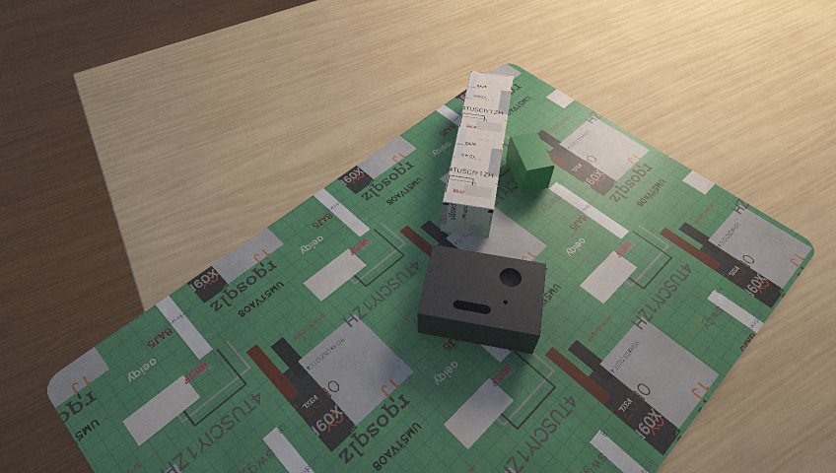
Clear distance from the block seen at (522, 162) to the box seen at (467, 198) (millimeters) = 6 millimetres
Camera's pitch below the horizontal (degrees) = 55°
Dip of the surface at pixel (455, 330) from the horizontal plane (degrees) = 90°
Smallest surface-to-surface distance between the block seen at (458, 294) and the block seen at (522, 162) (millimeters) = 119 millimetres
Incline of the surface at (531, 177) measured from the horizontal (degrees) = 90°
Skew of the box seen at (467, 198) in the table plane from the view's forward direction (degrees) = 11°
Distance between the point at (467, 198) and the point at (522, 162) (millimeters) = 93 millimetres
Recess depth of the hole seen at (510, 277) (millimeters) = 9 millimetres
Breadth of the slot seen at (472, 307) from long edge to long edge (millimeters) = 10 millimetres
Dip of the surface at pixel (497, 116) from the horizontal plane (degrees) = 0°
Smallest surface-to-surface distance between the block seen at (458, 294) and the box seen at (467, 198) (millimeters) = 47 millimetres
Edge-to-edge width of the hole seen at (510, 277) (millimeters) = 21 millimetres
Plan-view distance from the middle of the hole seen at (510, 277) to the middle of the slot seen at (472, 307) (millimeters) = 51 millimetres
